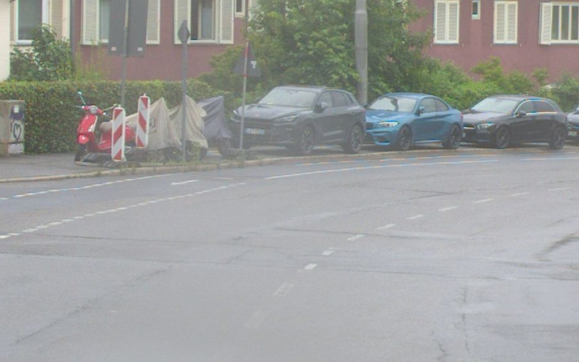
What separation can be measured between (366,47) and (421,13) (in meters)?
1.95

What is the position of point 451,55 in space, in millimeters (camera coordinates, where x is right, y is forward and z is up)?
(4510, 61989, 3454)

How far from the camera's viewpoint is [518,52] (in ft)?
251

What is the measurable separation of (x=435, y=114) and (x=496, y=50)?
774 inches

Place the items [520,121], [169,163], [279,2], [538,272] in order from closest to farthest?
[538,272] < [169,163] < [520,121] < [279,2]

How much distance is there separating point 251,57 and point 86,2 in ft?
21.5

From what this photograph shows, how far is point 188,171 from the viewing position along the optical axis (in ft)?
146

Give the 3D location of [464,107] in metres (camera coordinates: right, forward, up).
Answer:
(4.57, 58.15, 1.91)

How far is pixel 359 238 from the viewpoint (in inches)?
1129

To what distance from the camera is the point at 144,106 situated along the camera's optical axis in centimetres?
4399

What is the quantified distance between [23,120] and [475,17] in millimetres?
31589

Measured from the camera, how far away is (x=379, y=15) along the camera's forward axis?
6023cm

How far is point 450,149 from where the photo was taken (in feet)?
185

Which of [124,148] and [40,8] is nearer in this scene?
[124,148]

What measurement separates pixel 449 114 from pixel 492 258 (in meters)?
31.1

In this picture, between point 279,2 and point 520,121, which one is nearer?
point 520,121

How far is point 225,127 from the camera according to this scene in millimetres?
49290

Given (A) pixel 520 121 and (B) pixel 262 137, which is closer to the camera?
(B) pixel 262 137

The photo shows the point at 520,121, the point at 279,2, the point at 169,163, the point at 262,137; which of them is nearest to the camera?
the point at 169,163

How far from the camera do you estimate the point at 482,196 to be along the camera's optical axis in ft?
134

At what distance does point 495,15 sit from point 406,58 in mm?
14675

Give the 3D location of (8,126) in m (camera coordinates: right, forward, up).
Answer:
(-5.72, 45.96, 1.09)

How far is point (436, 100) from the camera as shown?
5695cm
